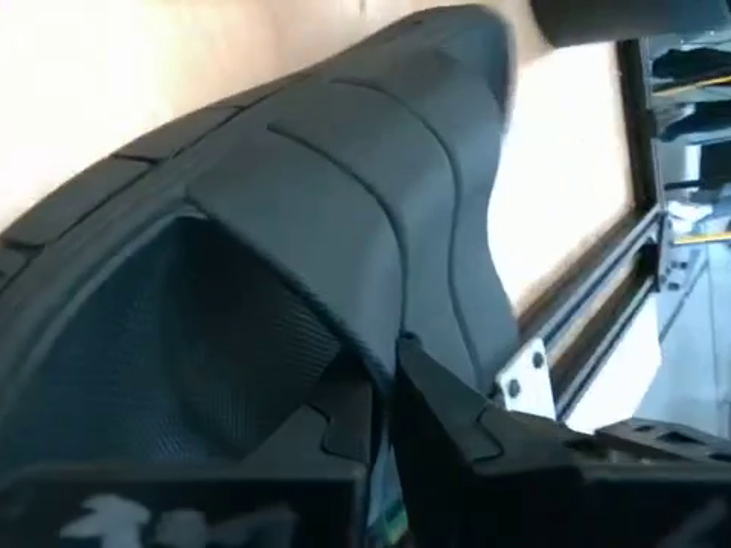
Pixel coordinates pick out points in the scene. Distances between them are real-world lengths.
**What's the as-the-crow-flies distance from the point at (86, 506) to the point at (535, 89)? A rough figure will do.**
378 millimetres

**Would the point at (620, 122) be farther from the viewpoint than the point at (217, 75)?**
yes

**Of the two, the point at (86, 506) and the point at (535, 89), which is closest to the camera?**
the point at (86, 506)

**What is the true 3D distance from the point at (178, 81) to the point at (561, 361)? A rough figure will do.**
303 millimetres

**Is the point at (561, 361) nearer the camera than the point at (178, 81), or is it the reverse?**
the point at (178, 81)

